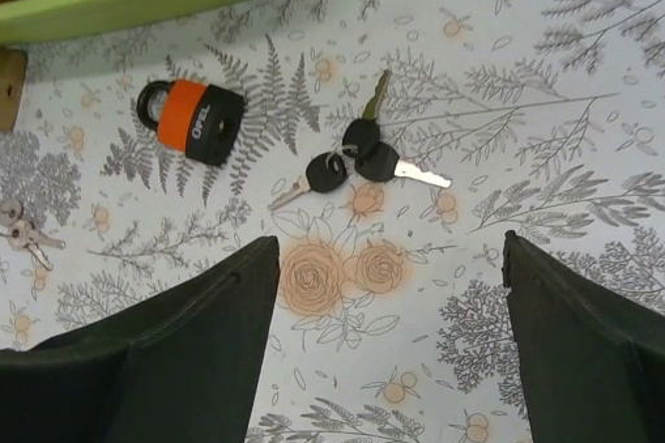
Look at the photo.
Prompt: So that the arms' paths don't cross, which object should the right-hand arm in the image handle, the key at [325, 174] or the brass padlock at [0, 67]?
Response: the key

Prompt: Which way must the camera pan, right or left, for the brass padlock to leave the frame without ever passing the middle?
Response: right

